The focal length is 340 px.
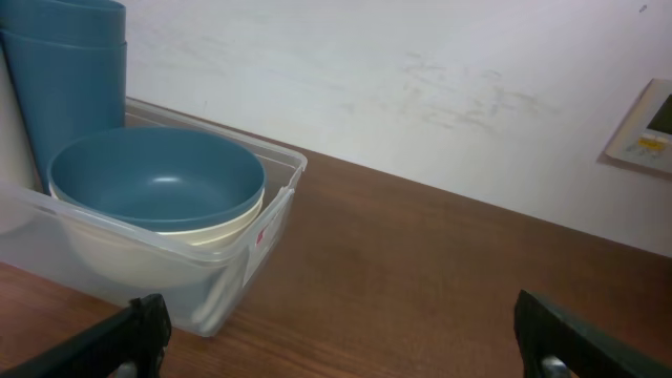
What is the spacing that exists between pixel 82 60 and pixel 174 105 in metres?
0.406

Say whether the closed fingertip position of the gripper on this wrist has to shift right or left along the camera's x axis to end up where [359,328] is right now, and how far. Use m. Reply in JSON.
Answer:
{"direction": "right", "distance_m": 0.024}

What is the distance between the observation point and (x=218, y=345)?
0.859 feet

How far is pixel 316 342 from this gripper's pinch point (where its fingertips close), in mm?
213

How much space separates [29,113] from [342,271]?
31.9 centimetres

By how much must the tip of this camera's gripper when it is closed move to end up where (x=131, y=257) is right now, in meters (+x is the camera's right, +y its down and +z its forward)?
(-0.137, 0.013, 0.135)

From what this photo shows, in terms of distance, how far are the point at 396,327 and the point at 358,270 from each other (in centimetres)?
7.6

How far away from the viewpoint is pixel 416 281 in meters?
0.381

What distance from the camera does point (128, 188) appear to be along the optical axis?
340mm

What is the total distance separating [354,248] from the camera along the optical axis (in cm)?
40.8

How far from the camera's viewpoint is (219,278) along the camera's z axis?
0.773 feet

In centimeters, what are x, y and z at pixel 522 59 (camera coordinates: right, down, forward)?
(29.7, -20.1, 52.9)

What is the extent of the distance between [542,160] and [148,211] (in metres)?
0.611

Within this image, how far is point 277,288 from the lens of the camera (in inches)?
12.84

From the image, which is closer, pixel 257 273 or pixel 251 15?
pixel 257 273

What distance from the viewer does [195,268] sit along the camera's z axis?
0.725 feet

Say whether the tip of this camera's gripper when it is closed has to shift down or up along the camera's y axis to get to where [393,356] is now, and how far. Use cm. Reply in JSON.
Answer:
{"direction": "down", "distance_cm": 10.9}

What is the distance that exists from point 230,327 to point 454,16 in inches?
20.60

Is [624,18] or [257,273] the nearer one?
[257,273]

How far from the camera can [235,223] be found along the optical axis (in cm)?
27.5

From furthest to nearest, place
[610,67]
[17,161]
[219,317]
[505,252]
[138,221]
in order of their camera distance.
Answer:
[610,67] → [505,252] → [17,161] → [219,317] → [138,221]

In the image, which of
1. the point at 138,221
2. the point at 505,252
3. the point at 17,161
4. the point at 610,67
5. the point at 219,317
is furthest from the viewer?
the point at 610,67

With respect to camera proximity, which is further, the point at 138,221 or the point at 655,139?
the point at 655,139

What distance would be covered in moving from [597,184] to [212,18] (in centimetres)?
73.1

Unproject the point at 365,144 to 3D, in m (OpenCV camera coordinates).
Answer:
(0.061, -0.080, 0.633)

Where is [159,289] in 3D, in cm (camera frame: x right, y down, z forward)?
(-12.7, 7.4, 24.6)

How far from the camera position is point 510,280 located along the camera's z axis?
424 mm
